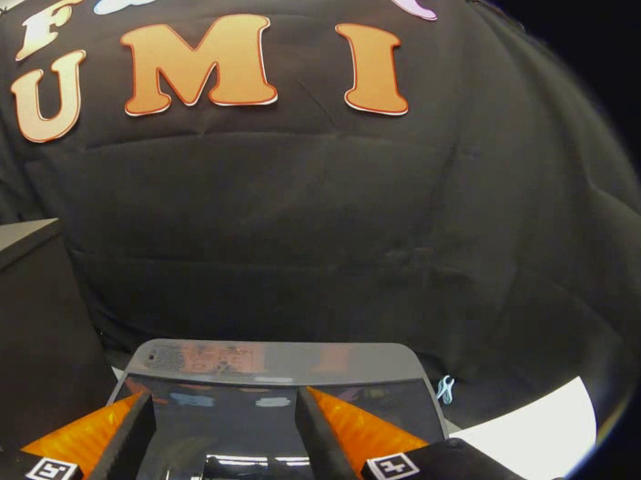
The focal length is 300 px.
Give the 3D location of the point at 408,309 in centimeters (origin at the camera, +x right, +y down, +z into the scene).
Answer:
(28.2, 22.9, 87.8)

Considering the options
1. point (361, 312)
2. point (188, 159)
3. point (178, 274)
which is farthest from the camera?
point (361, 312)

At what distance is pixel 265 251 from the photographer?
0.751 m

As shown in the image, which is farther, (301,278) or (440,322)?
(440,322)

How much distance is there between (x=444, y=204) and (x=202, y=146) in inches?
25.10

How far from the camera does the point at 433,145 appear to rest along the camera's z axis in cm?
70.4

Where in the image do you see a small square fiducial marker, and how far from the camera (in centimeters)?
(52, 471), 3.1 centimeters

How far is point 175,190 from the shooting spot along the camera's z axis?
0.670 metres

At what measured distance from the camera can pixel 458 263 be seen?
33.23 inches

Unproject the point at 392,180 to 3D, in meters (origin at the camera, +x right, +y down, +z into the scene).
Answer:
(0.187, -0.170, 0.724)

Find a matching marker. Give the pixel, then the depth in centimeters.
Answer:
(392, 466), 6.7 centimeters

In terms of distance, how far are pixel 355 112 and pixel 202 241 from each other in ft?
1.766

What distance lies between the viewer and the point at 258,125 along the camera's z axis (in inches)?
25.17

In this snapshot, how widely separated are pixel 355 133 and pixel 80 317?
26.71 inches

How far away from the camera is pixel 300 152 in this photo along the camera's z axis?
67.4cm

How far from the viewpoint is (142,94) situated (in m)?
0.565

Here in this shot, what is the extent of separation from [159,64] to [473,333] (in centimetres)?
133.9

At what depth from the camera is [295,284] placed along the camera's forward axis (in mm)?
792

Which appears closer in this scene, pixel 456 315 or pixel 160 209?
pixel 160 209
